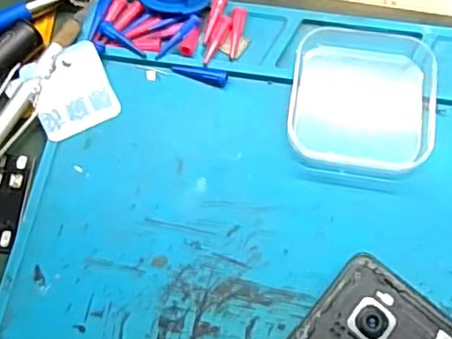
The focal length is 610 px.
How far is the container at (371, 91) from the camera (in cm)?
27.9
